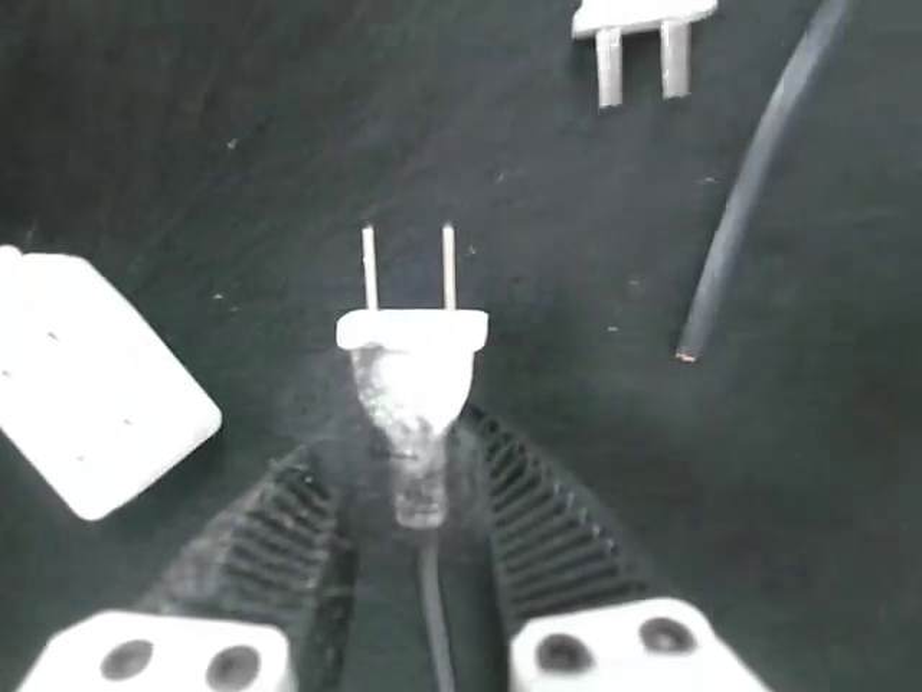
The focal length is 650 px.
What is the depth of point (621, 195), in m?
0.145
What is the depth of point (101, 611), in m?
0.151
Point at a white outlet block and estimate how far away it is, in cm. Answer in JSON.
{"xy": [104, 411], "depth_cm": 13.3}
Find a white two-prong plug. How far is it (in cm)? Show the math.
Position in the image: (411, 353)
Edges: (351, 358), (469, 385)
Apparent size = sqrt((469 - 351)^2 + (385 - 358)^2) = 121 px
Actual size: about 2.1 cm
Distance from the camera = focal length * actual size / apparent size = 650 * 2.1 / 121 = 11.3 cm
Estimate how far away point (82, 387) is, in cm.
13.2
